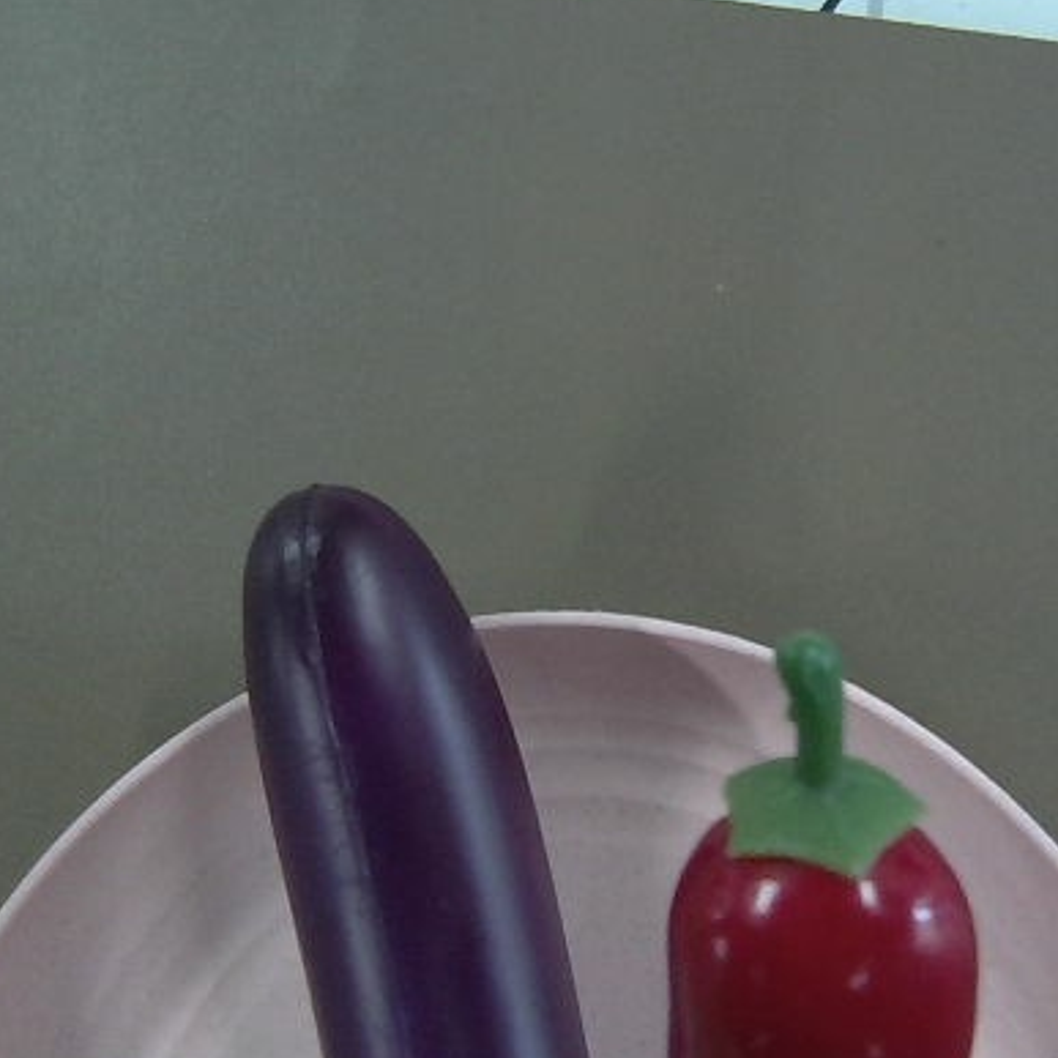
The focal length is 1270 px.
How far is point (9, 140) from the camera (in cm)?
29.8
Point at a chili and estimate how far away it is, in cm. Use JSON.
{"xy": [821, 963], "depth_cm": 14.0}
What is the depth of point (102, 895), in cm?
22.4
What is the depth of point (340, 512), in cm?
19.3
